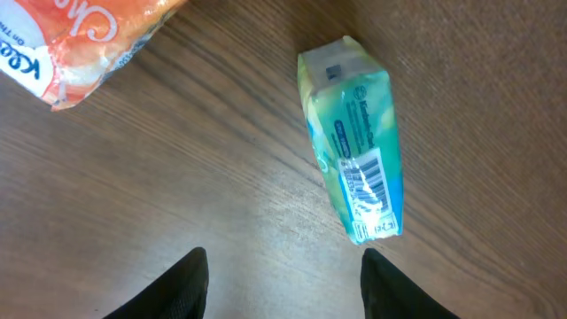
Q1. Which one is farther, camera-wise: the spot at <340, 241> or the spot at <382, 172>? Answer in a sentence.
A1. The more distant is the spot at <340, 241>.

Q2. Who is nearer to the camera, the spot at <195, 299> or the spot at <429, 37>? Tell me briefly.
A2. The spot at <195, 299>.

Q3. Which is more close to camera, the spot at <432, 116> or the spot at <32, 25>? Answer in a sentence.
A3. The spot at <32, 25> is closer to the camera.

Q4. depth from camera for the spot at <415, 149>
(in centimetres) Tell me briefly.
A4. 16.3 centimeters.

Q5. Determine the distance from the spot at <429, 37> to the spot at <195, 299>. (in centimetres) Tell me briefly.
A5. Roughly 14.2 centimeters in a straight line.

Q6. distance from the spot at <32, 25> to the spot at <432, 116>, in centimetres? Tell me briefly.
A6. 17.3 centimeters

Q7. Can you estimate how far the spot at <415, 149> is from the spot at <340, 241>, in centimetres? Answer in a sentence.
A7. That's roughly 8.2 centimeters.

